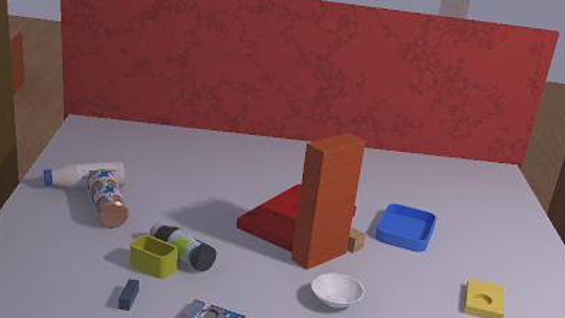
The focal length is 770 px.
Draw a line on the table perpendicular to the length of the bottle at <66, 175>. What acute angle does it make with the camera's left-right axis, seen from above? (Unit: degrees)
68°
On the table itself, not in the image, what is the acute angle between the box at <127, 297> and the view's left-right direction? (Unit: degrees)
84°
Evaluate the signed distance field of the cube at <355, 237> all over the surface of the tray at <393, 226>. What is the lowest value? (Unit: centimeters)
4.4 cm
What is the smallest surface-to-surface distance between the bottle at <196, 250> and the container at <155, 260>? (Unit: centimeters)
0.8 cm
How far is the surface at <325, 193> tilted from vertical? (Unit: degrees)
0°
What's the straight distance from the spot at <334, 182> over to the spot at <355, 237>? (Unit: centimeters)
14.8 cm
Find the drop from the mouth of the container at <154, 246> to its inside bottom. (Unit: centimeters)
3.6 cm
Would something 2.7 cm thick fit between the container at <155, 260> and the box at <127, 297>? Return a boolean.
True
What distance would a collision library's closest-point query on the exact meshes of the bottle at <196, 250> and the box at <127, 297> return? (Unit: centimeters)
9.6 cm
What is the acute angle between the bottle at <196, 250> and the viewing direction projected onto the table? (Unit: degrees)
51°
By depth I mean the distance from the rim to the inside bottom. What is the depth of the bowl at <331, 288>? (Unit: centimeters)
2.4 cm
